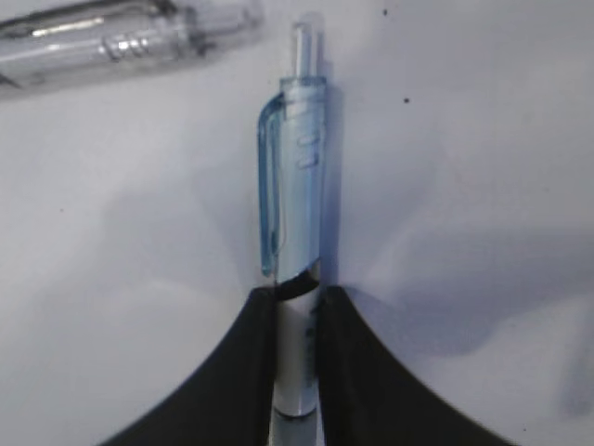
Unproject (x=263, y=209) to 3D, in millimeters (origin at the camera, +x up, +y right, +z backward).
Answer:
(-1, -9, -110)

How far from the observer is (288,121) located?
0.333ft

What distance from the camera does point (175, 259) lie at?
0.391 feet

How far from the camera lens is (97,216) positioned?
0.383 feet

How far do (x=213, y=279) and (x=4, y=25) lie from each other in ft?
0.253

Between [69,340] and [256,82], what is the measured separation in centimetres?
8.6

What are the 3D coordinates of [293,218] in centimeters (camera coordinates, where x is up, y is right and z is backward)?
(-0.3, -0.1, -10.6)

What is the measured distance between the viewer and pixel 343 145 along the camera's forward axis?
110 millimetres

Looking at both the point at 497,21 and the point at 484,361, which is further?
the point at 484,361

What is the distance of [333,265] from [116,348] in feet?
0.210

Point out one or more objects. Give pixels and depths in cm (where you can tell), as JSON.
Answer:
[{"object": "blue clip pen", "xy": [295, 186], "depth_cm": 10.4}, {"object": "clear pen", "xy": [122, 42]}]

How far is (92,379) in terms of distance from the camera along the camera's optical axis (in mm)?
128

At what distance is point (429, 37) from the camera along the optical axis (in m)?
0.103

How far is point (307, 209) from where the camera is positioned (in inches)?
4.16

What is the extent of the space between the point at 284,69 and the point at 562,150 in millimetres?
68

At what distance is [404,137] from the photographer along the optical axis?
0.108 meters

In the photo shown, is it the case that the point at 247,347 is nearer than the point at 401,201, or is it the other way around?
the point at 247,347
